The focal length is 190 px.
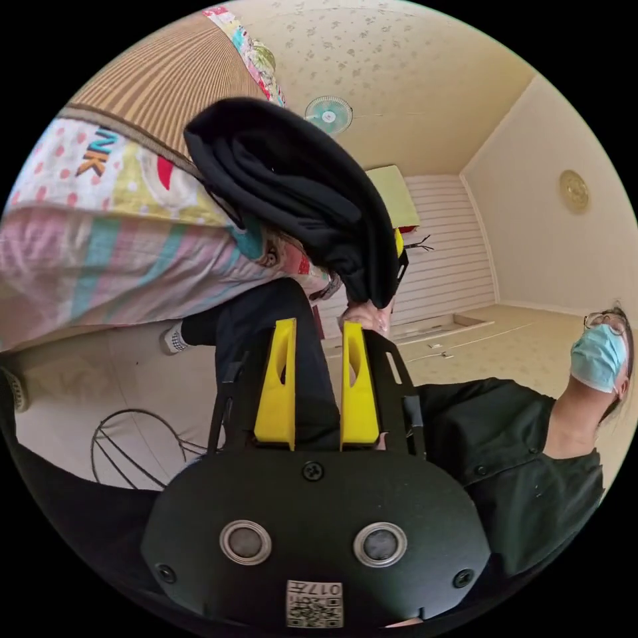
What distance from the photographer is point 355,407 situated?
7.1 centimetres

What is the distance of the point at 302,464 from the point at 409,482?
0.03 m

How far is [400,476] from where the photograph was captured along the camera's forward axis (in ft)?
0.14

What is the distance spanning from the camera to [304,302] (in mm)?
965

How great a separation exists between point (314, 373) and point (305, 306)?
1.155 ft

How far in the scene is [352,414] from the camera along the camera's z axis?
0.226 feet

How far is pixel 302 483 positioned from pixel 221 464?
2.6cm

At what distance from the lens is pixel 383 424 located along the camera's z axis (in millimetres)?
64

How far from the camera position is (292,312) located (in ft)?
2.86

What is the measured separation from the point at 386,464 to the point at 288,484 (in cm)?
3.0

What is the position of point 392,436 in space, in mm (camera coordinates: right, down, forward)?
(26, 41, 60)

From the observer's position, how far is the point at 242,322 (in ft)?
2.71

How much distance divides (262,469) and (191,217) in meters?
0.43

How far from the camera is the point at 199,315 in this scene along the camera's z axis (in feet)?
3.14

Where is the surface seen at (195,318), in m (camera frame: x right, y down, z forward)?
(-0.765, -0.049, 0.971)

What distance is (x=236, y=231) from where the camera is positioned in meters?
0.42

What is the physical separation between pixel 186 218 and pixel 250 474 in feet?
1.40

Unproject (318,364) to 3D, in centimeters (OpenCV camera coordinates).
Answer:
(-2.0, 17.1, 82.7)
